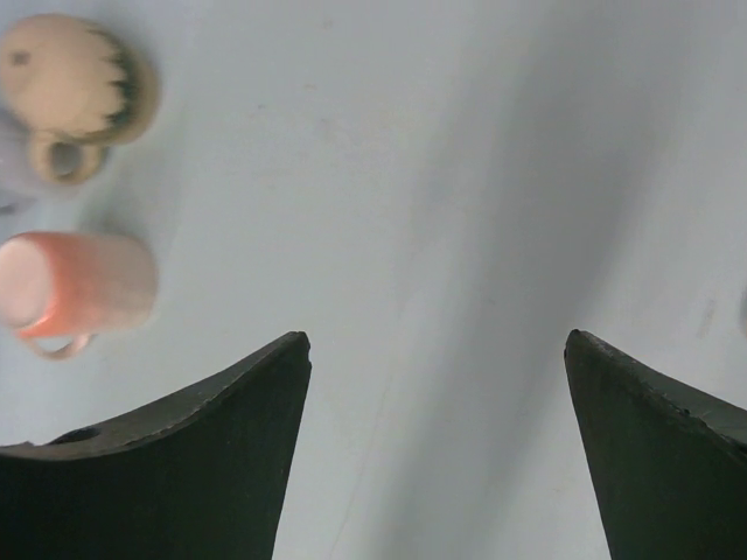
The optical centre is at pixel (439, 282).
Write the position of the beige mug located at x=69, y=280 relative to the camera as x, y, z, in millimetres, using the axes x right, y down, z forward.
[-281, -1, 377]
